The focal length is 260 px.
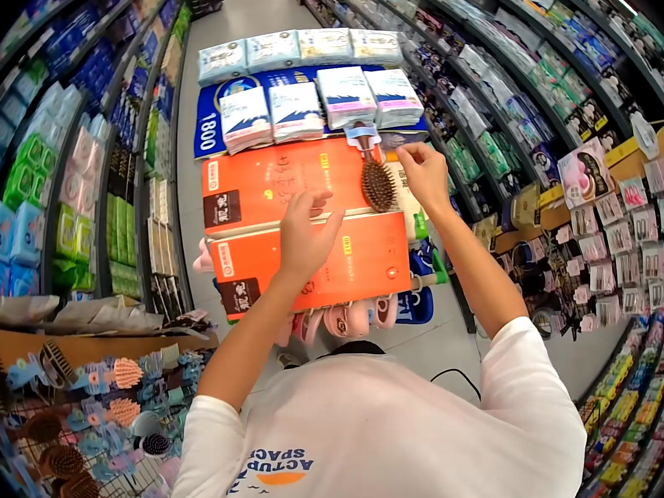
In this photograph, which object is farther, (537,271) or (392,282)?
(537,271)

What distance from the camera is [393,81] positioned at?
45.9 centimetres

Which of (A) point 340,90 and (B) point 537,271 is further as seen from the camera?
(B) point 537,271

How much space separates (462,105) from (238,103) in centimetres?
120.7

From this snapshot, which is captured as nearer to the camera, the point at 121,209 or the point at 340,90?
the point at 340,90

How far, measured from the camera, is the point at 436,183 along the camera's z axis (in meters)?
0.346

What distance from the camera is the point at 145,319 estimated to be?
62.1cm

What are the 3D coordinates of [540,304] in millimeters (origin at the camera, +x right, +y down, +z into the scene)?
(946, 244, 875)

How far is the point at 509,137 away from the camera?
89.0 centimetres

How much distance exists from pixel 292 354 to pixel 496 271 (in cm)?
127.3

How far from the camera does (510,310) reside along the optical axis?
290 millimetres

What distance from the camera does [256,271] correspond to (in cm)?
46.7

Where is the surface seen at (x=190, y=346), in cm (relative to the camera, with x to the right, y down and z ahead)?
(-63.6, 42.6, 97.0)

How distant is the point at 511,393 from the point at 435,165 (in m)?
0.320

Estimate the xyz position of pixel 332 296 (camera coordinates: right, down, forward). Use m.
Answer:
(0.001, 0.091, 0.489)

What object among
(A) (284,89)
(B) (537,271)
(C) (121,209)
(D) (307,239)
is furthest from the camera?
(C) (121,209)

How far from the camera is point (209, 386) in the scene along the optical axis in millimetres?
279

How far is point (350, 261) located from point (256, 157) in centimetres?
28.0

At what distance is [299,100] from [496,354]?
539 mm

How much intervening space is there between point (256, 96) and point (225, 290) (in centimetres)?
39.4

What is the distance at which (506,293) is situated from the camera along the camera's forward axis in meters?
0.295

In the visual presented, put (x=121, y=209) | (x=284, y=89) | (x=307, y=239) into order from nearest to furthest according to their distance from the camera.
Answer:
(x=307, y=239) → (x=284, y=89) → (x=121, y=209)

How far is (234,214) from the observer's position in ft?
1.549
